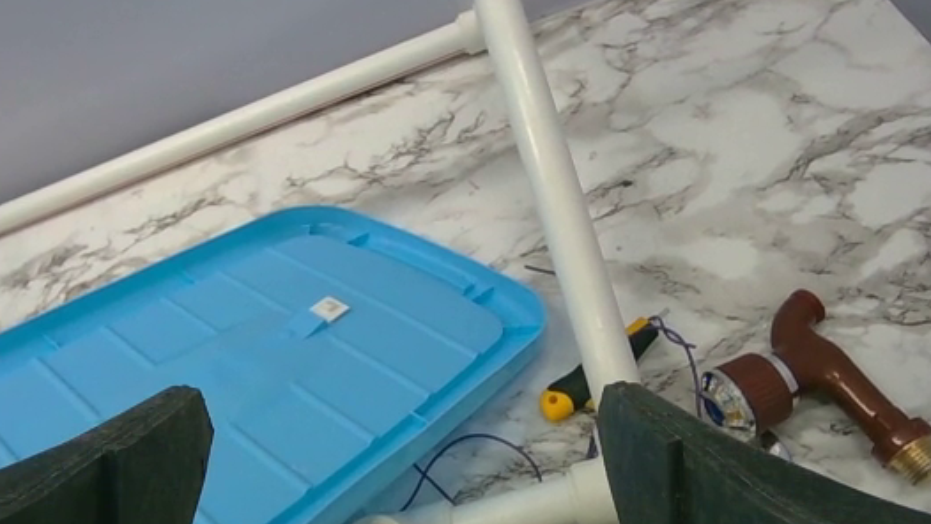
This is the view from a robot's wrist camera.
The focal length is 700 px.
Query: In which horizontal direction in the image should the gripper be moved to increase its clearance from the blue lid located at (338,340)?
Result: right
Query: Would the gripper's fingertips pass the blue lid located at (338,340) on a forward move of 0.073 m?
Result: no
